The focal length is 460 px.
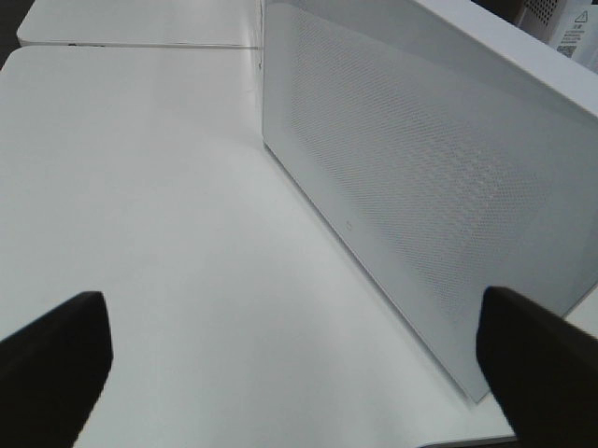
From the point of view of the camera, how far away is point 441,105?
0.909 feet

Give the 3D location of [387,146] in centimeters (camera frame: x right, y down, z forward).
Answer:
(6.6, -4.2, 33.6)

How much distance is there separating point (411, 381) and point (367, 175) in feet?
0.542

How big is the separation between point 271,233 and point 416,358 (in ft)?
0.569

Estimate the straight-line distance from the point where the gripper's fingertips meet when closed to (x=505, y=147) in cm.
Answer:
18.0

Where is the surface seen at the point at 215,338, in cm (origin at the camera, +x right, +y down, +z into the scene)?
(-6.7, 11.0, 37.7)

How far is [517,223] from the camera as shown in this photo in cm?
25.8

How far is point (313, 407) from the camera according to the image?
0.346 meters

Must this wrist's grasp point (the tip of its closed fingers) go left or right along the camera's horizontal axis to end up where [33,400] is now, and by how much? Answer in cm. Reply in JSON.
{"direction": "left", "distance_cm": 5.0}

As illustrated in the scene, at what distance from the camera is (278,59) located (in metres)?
0.436

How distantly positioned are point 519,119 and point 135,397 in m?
0.316

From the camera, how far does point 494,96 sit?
0.243m

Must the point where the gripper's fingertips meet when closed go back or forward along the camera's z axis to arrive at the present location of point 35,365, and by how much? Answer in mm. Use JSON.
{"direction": "back", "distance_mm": 33}

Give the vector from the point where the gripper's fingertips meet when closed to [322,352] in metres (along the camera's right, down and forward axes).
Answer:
(0.021, 0.089, 0.254)

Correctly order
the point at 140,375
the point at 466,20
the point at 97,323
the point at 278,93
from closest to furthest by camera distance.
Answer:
1. the point at 97,323
2. the point at 466,20
3. the point at 140,375
4. the point at 278,93

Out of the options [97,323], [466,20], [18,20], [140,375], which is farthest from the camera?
[18,20]

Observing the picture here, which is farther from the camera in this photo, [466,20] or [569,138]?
[466,20]

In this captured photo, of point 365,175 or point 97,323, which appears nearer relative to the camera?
point 97,323

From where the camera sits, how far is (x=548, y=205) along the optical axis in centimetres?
23.7

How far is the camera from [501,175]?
256 mm

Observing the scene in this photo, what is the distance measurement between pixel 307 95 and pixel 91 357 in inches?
13.19

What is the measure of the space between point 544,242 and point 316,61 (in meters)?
0.224

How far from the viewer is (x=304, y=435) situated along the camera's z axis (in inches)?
13.08

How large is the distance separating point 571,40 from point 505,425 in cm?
37.6

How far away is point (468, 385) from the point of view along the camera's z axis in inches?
13.84

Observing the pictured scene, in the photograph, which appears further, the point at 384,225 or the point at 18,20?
the point at 18,20

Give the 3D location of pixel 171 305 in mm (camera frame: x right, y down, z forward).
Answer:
(-107, 87, 395)
